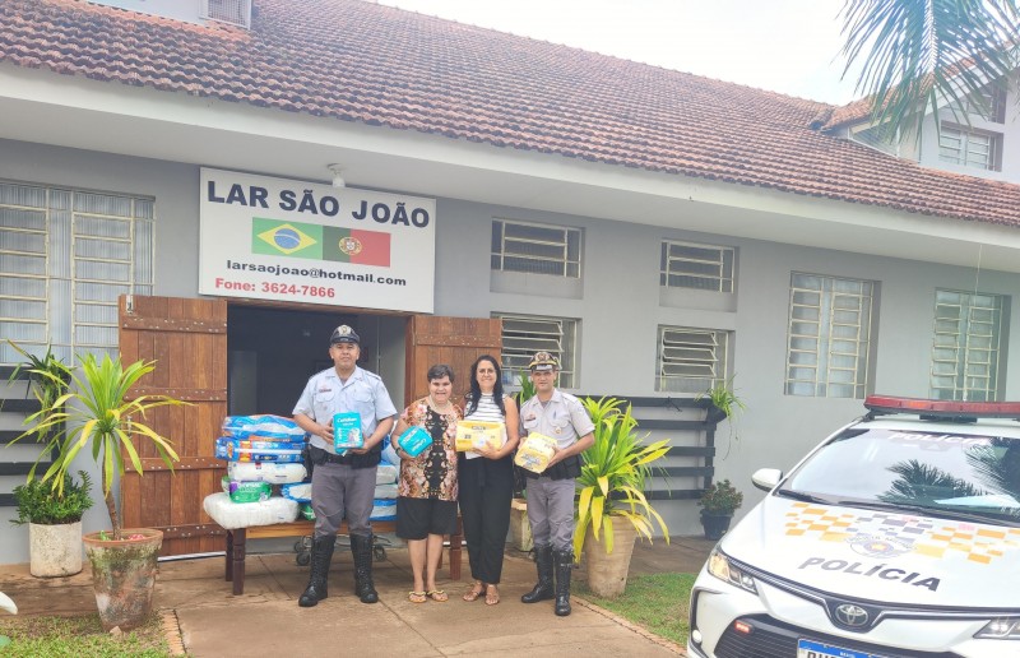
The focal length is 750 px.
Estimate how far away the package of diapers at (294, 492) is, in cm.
555.9
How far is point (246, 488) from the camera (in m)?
5.37
